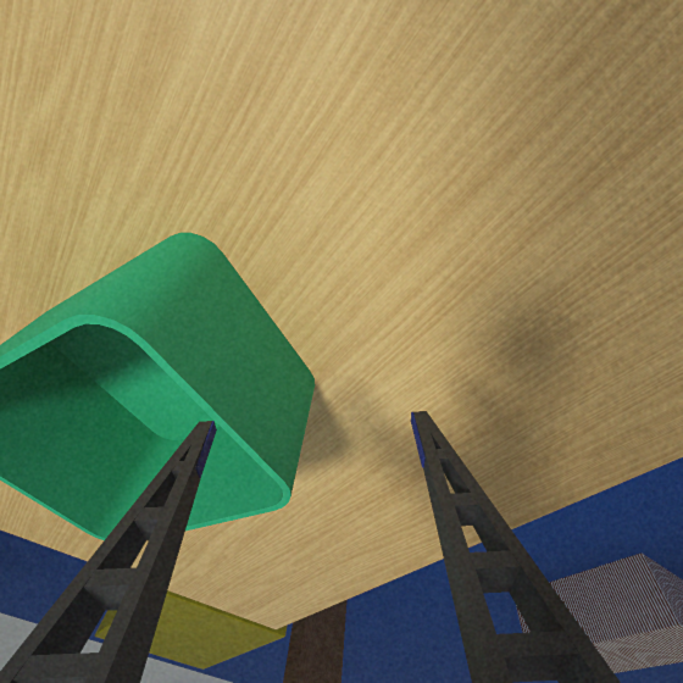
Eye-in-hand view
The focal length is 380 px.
When the bin seen at <131, 414> and the surface at <675, 478> are compared by distance to the camera, the closer is the bin seen at <131, 414>.
The z-distance from the camera to the surface at <96, 66> is 0.161 metres.
The surface at <65, 378> has a depth from the camera of 0.254 metres.
The extra depth of the surface at <236, 262> over the surface at <320, 107> is 0.047 metres.
Between the surface at <227, 242> and the surface at <554, 388>, the one more in the foreground is the surface at <227, 242>.
